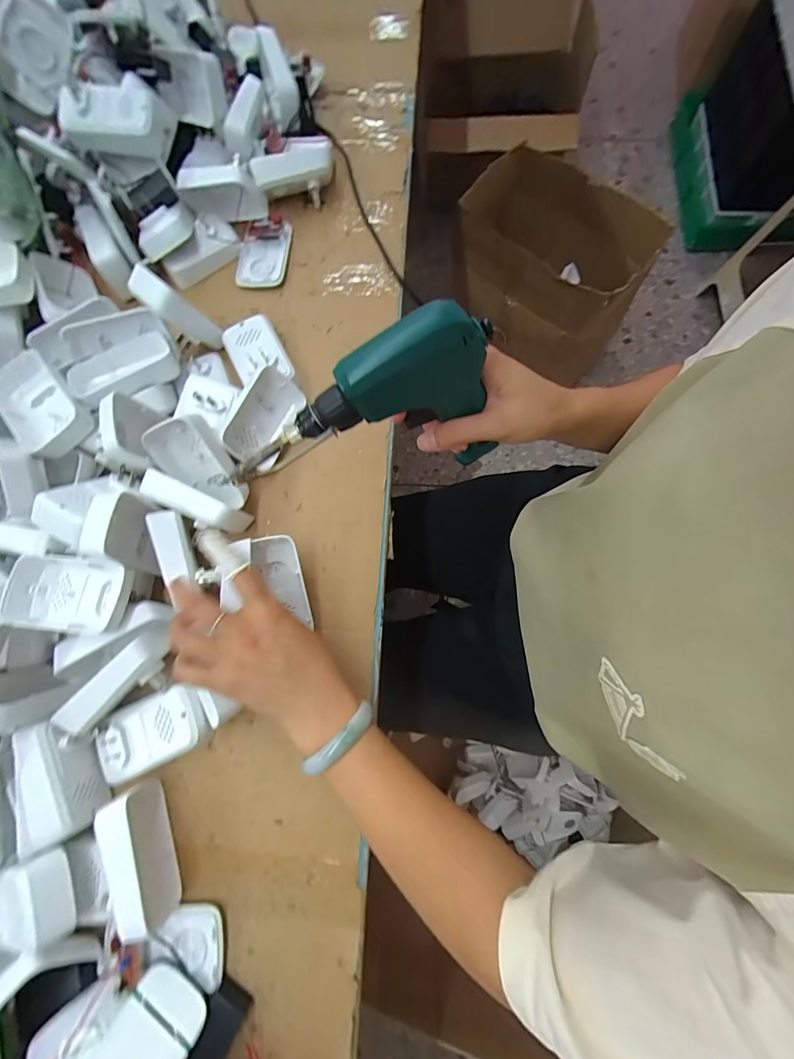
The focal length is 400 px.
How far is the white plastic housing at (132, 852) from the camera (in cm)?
31.4
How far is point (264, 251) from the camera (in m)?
0.465
